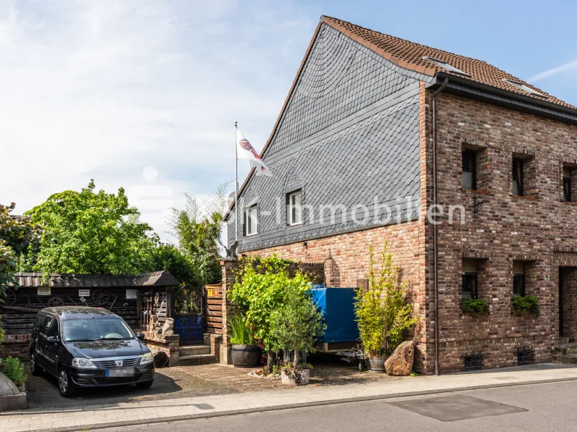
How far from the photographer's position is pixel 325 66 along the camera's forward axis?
19.1 metres

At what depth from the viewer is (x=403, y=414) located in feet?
30.6

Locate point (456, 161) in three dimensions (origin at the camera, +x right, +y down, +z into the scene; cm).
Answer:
(432, -140, 1433)

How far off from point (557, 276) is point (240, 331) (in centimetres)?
924

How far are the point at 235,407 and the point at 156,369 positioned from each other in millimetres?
5124

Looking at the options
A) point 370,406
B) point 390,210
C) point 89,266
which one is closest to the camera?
point 370,406

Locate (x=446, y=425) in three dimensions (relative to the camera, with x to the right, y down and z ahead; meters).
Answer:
(2.45, 3.24, 8.60)

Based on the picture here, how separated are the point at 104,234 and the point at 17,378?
31.1ft

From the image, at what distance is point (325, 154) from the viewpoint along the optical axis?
18.4 m

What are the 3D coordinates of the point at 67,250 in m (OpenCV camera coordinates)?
(-7.26, 1.14, 18.58)

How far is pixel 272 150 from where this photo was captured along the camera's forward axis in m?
21.9

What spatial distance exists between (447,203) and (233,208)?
12663 millimetres

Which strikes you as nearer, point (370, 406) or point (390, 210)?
point (370, 406)

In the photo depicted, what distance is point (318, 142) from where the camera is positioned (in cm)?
1900

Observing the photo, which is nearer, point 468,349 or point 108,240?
point 468,349

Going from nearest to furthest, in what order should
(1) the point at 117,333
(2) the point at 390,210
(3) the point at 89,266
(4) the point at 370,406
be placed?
(4) the point at 370,406 < (1) the point at 117,333 < (2) the point at 390,210 < (3) the point at 89,266

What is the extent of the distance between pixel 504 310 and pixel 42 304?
12841mm

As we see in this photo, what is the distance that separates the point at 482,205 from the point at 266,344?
6710 millimetres

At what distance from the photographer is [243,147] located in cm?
1992

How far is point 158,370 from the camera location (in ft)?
46.1

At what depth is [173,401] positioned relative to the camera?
10.4 m

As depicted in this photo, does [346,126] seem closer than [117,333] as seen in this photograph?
No

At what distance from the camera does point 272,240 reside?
21287mm
